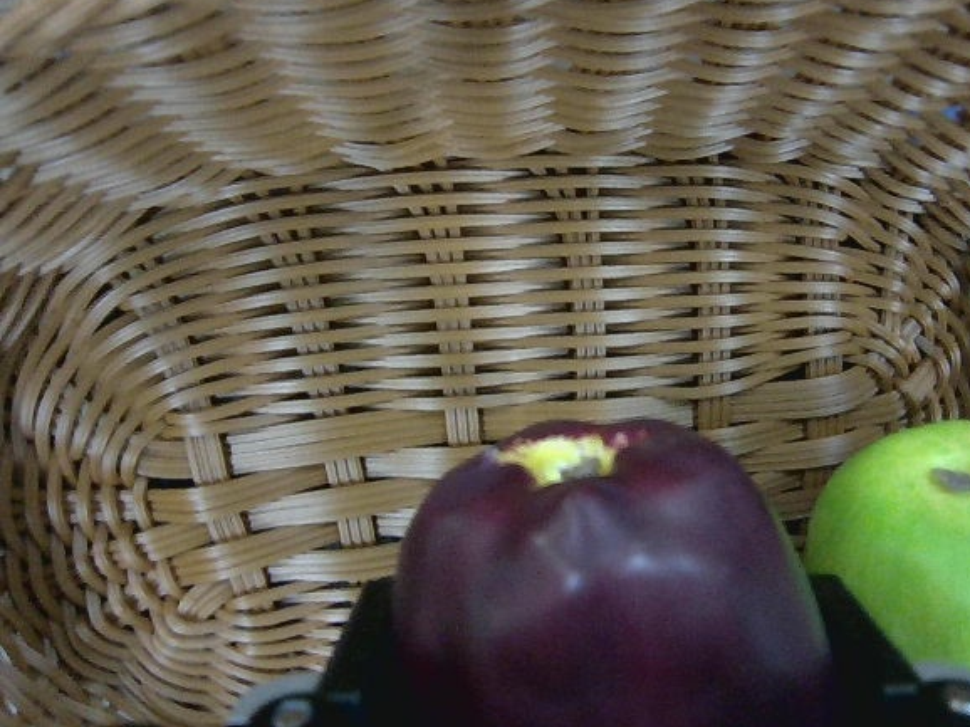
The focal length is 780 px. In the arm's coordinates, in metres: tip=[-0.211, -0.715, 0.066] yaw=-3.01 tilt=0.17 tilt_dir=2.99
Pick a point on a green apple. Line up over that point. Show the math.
Green apple: pixel (945, 523)
Going straight down, the gripper lands at: (597, 606)
Offset right in the picture ≈ 0.079 m
Offset up in the picture ≈ 0.011 m
Picture right, in the arm's axes = (cos(yaw), sin(yaw)) = (cos(-3.01), sin(-3.01)) = (-0.991, -0.131)
Picture up, in the arm's axes = (-sin(yaw), cos(yaw)) = (0.131, -0.991)
Move = offset right × picture right + offset up × picture up = 0.079 × (-0.991, -0.131) + 0.011 × (0.131, -0.991) = (-0.077, -0.021) m
Target = tip + move = (-0.211, -0.715) + (-0.077, -0.021) = (-0.288, -0.736) m
Length of the move = √((-0.077)² + (-0.021)²) = 0.080 m
Lined up before moving (within 0.02 m)? 0.080 ≥ 0.02, so no
